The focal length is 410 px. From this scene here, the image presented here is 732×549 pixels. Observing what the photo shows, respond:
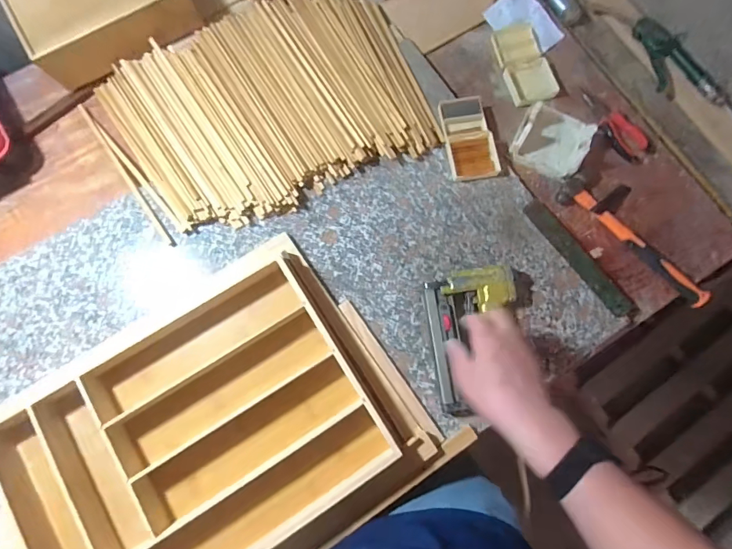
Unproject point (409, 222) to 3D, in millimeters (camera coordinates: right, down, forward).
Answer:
(70, -83, 651)

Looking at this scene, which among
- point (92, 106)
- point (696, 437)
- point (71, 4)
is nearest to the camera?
point (71, 4)

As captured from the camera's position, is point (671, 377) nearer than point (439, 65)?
No

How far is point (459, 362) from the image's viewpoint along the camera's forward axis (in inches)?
19.27

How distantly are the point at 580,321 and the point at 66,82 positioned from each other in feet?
3.121

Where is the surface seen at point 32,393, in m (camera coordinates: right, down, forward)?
(-0.480, 0.172, 0.594)

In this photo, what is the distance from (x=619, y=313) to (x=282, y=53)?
26.75 inches

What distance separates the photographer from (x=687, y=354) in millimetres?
1380

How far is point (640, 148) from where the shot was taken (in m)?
0.696

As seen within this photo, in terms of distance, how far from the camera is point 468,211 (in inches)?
25.83

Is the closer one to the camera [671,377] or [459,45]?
[459,45]

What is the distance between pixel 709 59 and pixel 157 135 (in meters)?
0.957

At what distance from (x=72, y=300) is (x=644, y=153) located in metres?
0.960

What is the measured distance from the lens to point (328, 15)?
2.286 ft

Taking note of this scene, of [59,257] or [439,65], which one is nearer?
[59,257]

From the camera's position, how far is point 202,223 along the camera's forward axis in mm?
636

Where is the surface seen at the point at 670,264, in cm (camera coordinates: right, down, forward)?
(48.7, -1.7, 64.5)

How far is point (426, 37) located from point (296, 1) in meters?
0.237

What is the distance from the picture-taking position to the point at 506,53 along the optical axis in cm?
72.7

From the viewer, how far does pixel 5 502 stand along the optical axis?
514 millimetres

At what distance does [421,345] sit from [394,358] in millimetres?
46

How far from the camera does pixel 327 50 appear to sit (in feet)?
2.225

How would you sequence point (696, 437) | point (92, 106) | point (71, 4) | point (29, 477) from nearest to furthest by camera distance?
point (29, 477) → point (71, 4) → point (92, 106) → point (696, 437)
